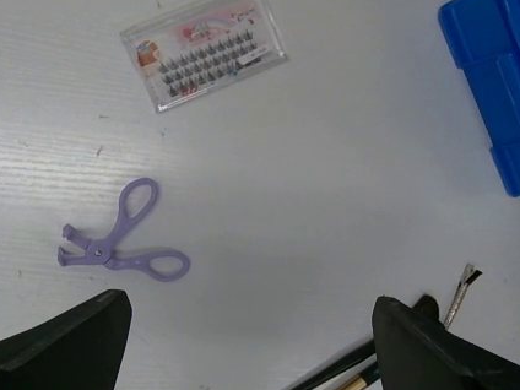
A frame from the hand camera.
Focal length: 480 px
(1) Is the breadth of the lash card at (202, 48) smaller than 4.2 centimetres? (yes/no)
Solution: no
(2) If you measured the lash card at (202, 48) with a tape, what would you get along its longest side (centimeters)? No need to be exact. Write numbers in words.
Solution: twelve centimetres
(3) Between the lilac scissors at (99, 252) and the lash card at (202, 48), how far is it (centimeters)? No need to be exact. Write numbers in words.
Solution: eighteen centimetres
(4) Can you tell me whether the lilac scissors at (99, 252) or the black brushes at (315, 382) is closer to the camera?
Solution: the lilac scissors
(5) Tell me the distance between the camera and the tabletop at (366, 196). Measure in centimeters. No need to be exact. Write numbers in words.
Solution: forty-three centimetres
